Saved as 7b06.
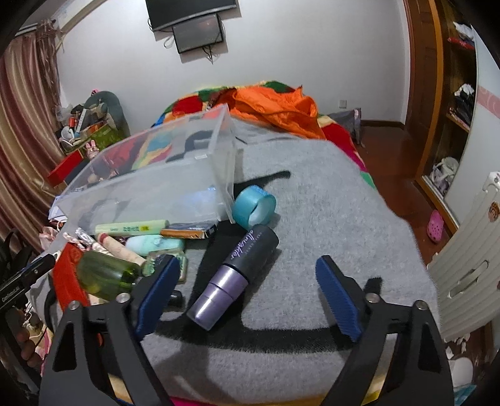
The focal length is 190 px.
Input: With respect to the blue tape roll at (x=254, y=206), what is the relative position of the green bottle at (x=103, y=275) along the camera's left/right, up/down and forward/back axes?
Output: left by 11.5cm, then down by 5.2cm, then back by 5.1cm
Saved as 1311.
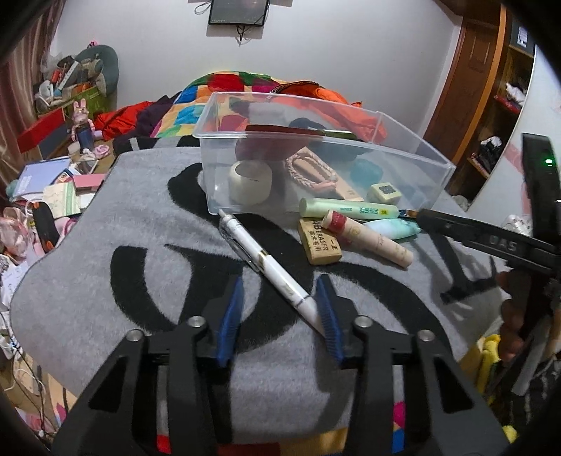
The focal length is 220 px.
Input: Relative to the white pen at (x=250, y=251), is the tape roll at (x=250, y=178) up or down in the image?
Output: up
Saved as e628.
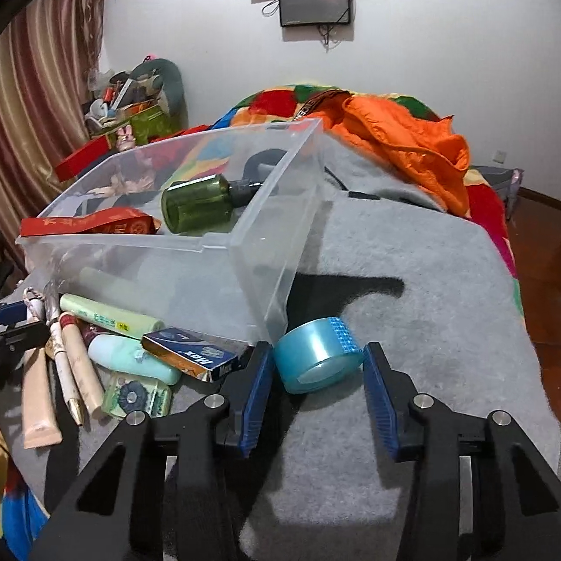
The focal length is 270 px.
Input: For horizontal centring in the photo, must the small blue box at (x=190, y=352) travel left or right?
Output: right
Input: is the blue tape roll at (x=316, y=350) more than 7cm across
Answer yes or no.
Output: no
